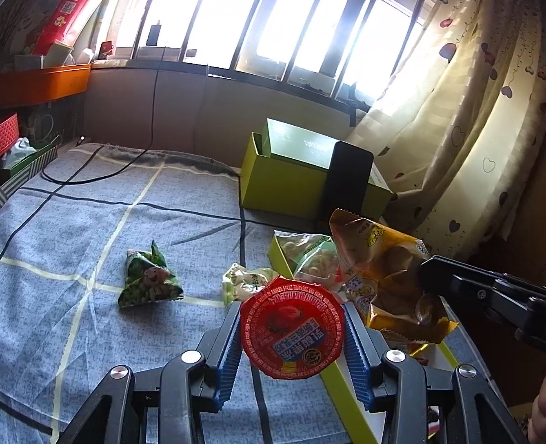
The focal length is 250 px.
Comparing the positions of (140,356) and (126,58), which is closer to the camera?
(140,356)

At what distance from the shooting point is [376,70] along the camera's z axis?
60.1 centimetres

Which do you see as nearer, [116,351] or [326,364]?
[326,364]

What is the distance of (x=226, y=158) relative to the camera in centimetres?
66.4

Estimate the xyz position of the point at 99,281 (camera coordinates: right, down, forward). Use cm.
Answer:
(-18.2, 5.6, 21.1)

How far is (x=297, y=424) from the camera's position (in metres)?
0.151

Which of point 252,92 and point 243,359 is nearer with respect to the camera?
point 243,359

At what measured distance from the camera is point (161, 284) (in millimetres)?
208

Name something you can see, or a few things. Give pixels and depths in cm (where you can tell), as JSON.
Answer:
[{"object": "red-lidded jelly cup", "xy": [291, 332], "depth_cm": 10.0}, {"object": "black cable", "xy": [101, 178]}, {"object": "green triangular packet", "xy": [149, 277], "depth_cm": 20.7}, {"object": "curtain", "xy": [475, 134]}, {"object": "pale green packet", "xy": [247, 281], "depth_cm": 25.3}]

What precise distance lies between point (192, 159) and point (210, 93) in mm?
209

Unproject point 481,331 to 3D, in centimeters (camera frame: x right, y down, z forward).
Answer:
(81.8, 41.1, 65.9)

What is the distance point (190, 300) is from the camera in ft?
0.765

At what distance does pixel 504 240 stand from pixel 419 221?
0.423 m

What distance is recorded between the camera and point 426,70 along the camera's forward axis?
475mm

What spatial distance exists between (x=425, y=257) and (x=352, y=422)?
14.3 centimetres

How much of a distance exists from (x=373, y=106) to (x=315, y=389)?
0.675 m

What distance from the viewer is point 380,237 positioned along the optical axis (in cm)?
13.2

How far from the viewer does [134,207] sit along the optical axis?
0.328 meters
